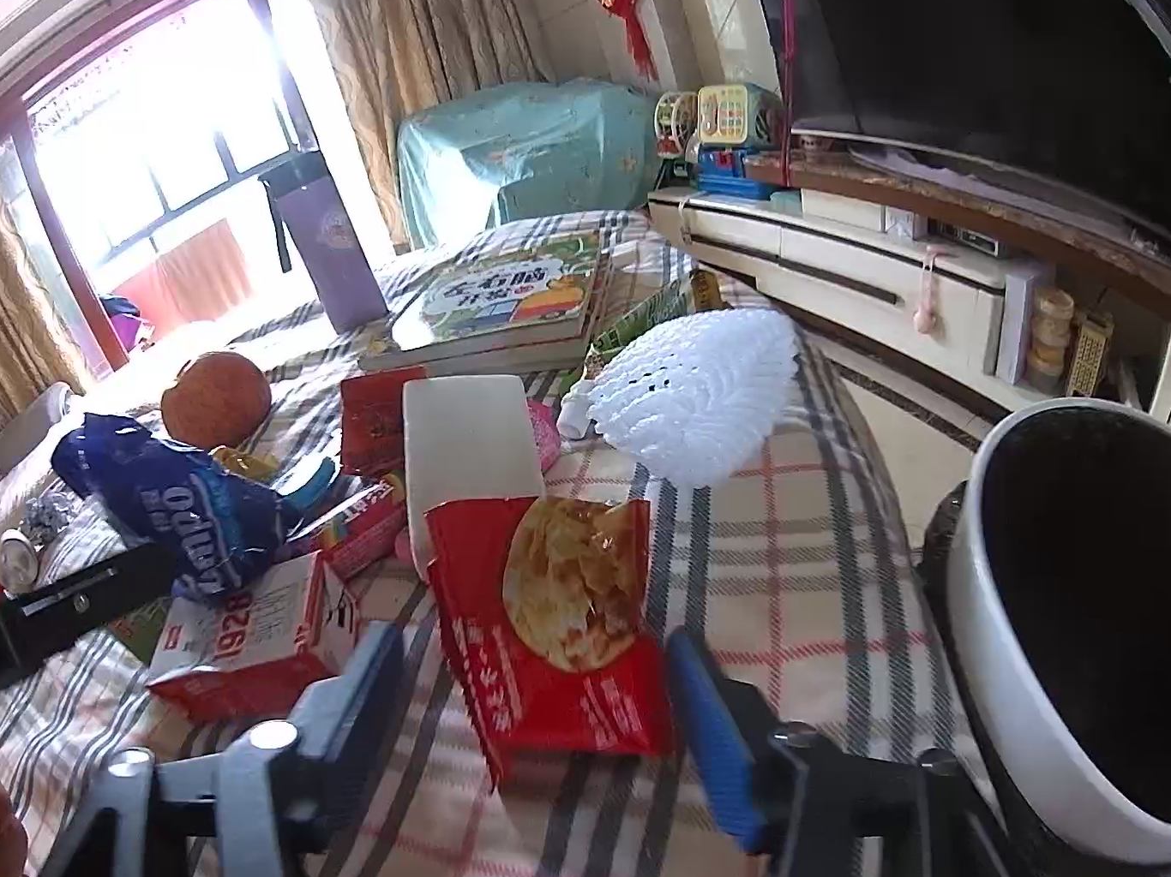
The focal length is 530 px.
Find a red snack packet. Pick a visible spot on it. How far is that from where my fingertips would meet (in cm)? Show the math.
Where the fingertips would meet: at (534, 641), depth: about 12.9 cm
Red snack packet: at (563, 628), depth: about 13.0 cm
Forward = object depth - fingertip depth = 13.0 - 12.9 = 0.1 cm
Right of the fingertips: about 0.7 cm
Down from the fingertips: about -0.3 cm
Straight-line distance = sqrt(forward^2 + right^2 + down^2) = sqrt(0.1^2 + 0.7^2 + (-0.3)^2) = 0.8 cm
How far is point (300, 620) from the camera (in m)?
0.160
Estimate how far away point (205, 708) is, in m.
0.167
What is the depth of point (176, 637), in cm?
17.3
